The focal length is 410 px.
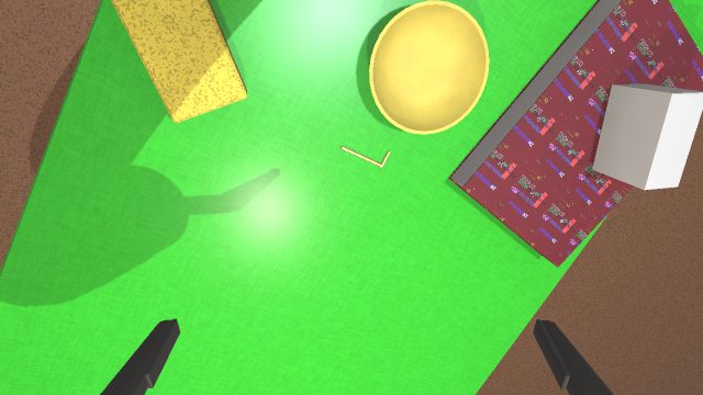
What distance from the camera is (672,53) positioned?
395 millimetres

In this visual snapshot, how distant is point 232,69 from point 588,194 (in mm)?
373

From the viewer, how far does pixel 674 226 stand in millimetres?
1410

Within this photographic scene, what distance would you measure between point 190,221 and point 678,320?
193.6cm

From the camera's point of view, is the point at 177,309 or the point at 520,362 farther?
the point at 520,362

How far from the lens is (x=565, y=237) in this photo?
44.9 centimetres

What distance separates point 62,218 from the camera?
0.349 metres

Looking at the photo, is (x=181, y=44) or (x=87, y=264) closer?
(x=181, y=44)

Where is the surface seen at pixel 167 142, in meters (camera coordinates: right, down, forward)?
(-0.155, -0.047, 0.346)

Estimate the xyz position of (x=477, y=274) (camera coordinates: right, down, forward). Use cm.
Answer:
(14.6, 9.0, 47.9)

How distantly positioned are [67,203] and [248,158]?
0.503ft

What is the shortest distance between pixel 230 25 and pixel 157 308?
0.271m

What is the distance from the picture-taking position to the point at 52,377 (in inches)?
15.75

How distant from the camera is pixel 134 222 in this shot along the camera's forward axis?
1.194 ft

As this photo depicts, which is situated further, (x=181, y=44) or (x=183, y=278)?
(x=183, y=278)

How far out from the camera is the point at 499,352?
536mm

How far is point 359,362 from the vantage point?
48.6 centimetres

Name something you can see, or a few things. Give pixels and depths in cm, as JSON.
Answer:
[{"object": "box", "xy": [647, 134], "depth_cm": 36.0}, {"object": "hex key", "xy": [366, 158], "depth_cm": 39.1}, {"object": "book", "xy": [567, 124], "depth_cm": 39.7}, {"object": "bowl", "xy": [428, 67], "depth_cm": 37.1}, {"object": "sponge", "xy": [183, 54], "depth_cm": 29.7}]
